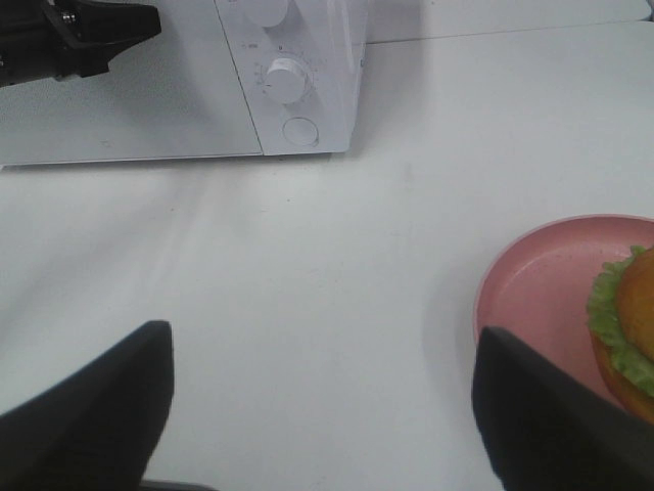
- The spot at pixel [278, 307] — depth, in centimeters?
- Estimated at 42.6 cm.
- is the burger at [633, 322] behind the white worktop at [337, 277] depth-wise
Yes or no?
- no
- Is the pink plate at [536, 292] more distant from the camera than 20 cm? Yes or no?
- yes
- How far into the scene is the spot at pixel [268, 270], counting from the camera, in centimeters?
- About 45.3 cm from the camera.
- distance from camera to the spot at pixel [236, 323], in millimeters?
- 422 mm or so.
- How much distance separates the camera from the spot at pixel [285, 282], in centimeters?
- 44.1 cm.
